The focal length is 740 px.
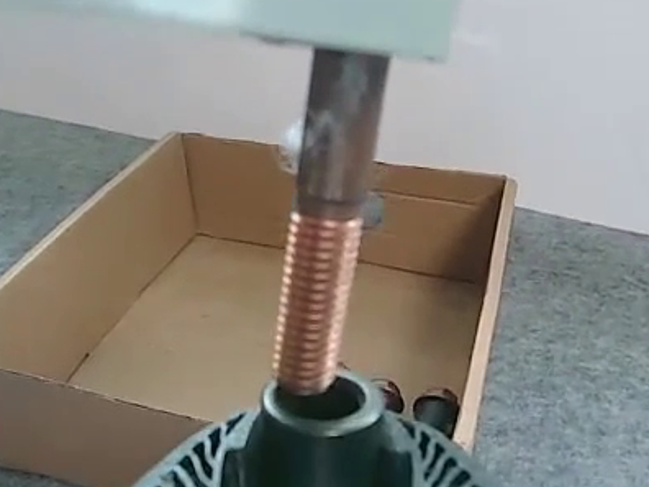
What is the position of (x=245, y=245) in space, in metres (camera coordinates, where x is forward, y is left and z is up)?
(0.433, 0.045, -0.001)

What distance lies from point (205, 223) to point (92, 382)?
0.13 m

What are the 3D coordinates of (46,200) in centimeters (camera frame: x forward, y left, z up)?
(52.0, 18.3, 2.7)

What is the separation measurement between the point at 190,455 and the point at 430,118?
37.4cm

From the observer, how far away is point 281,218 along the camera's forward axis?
41.6 centimetres

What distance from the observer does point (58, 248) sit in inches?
12.43

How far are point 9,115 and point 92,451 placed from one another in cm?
44.7

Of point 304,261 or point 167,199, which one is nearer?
point 304,261

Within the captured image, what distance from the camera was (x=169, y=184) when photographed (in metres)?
0.40

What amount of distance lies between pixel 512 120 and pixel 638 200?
8.9 centimetres

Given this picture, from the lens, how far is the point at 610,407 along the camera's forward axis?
317 mm

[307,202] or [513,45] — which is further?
[513,45]

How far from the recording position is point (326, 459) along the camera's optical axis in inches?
4.07

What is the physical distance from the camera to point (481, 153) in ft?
1.49

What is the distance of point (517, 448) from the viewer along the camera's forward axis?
0.30 meters

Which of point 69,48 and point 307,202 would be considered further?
point 69,48

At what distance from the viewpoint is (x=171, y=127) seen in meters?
0.55
